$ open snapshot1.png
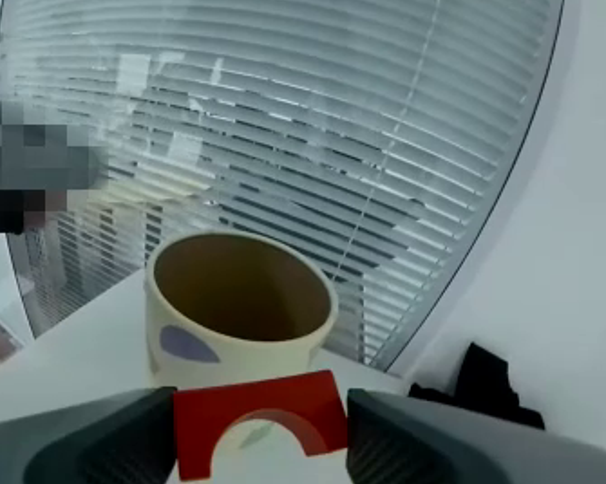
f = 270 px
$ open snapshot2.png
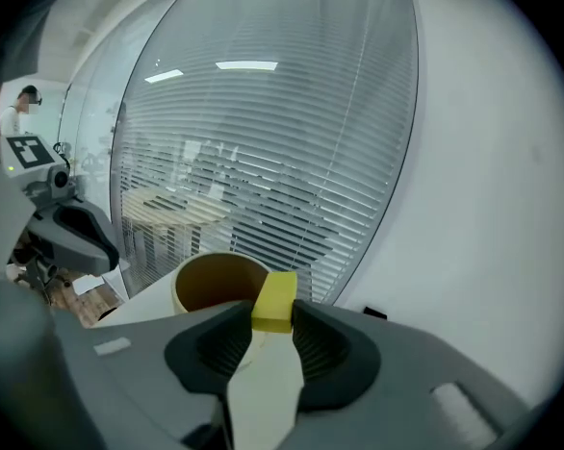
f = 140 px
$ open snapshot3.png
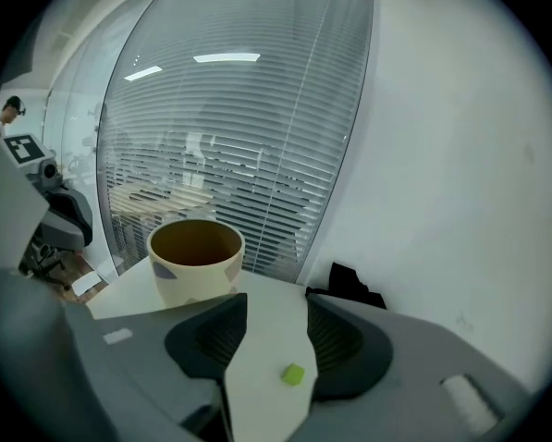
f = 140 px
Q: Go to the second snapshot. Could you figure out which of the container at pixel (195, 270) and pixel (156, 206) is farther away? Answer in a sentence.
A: Pixel (156, 206) is more distant.
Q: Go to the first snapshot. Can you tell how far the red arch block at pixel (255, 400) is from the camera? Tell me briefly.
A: Maybe 3.6 in.
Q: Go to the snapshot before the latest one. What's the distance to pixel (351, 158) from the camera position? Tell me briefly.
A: 12.4 in from the camera.
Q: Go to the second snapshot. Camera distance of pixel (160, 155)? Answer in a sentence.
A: The camera is 15.1 in from pixel (160, 155).
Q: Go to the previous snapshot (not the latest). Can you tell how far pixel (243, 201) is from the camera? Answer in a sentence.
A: The camera is 15.2 in from pixel (243, 201).
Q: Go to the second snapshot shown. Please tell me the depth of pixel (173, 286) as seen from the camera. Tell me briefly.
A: Depth: 6.2 in.
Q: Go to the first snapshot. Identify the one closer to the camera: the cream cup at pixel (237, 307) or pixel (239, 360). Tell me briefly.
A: Pixel (239, 360), I think.
